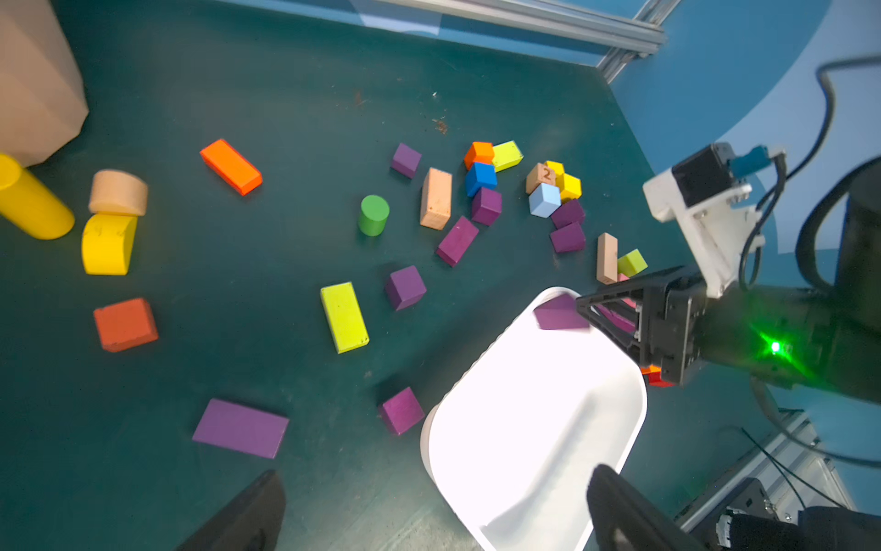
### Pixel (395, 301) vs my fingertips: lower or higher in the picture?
higher

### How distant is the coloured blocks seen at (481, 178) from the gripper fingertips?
0.355 m

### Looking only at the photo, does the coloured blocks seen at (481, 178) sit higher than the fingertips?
yes

